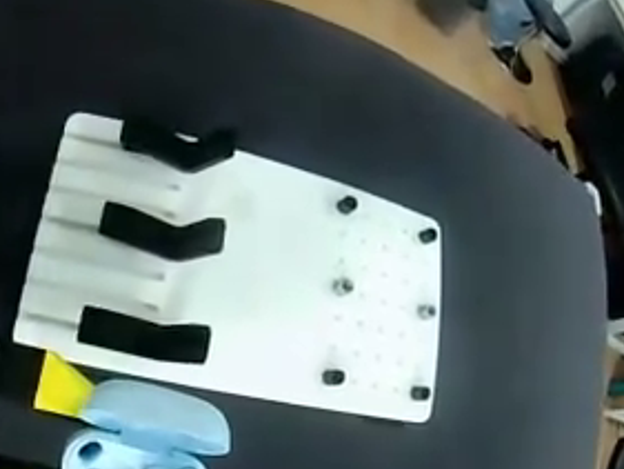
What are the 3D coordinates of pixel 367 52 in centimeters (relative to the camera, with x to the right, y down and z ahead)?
(6.6, -17.4, 43.6)

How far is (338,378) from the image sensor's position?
298 mm

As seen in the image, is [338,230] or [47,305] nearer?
[47,305]

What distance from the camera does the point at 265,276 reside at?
30.0cm

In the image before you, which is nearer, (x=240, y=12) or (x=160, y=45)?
(x=160, y=45)

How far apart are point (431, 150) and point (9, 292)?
36.8 cm

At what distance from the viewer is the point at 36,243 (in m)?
0.235

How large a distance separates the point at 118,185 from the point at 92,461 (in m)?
0.188

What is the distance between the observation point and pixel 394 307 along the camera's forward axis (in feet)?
1.133

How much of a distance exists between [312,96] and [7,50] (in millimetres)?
235

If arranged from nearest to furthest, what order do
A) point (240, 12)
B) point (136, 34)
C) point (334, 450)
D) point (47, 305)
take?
point (47, 305) < point (334, 450) < point (136, 34) < point (240, 12)

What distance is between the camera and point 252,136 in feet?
1.102

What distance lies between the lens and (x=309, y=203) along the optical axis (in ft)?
1.100

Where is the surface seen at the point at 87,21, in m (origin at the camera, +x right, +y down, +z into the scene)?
(-0.153, -0.172, 0.308)

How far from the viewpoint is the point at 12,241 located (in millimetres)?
234

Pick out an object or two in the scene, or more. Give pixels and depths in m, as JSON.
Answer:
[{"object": "case", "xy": [156, 418], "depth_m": 0.128}, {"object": "white board", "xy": [307, 278], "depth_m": 0.315}]

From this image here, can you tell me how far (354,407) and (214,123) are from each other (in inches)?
8.55

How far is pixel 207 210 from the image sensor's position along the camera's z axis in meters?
0.295
